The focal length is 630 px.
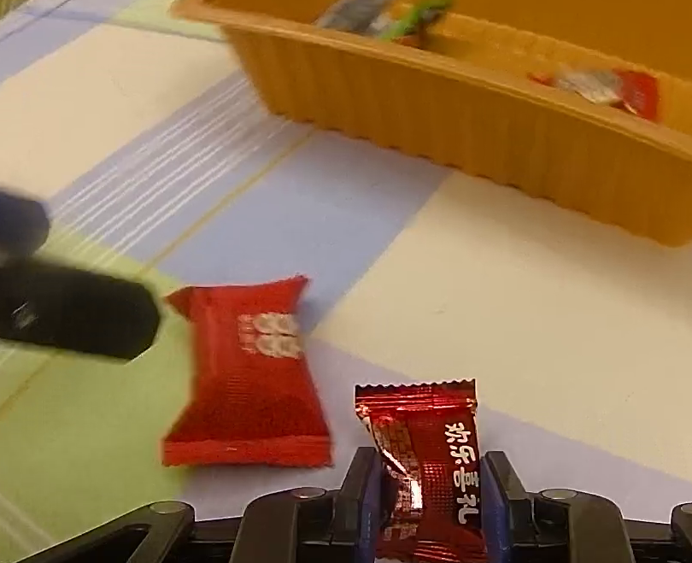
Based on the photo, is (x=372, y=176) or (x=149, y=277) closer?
(x=149, y=277)

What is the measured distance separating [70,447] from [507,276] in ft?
0.529

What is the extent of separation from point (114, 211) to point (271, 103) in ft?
0.315

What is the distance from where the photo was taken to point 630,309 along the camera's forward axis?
216 mm

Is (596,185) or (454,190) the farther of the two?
(454,190)

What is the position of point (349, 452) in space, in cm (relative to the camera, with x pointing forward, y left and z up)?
(17.8, -0.1, -4.9)

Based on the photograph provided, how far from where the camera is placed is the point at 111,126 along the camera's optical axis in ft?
1.026

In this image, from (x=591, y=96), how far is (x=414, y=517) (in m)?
0.212

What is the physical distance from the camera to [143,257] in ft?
0.785

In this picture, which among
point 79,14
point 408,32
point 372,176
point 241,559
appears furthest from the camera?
point 79,14

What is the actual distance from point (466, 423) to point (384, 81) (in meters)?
0.154

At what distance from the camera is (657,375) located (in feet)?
0.639

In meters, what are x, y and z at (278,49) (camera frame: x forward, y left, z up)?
(0.266, 0.031, 0.101)

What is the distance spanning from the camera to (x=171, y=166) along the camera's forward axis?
0.929 ft

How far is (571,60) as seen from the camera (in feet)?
1.164

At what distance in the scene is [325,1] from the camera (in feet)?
1.152

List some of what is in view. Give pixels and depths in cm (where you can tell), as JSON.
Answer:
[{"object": "bright red snack packet", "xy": [249, 381], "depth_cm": 18.0}, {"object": "orange tray", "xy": [516, 142], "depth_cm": 24.1}, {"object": "red-silver candy", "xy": [601, 86]}, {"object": "dark red candy", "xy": [428, 475], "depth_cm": 14.2}, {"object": "grey-green snack pack", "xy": [385, 9]}]

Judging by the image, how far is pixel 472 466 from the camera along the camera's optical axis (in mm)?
141
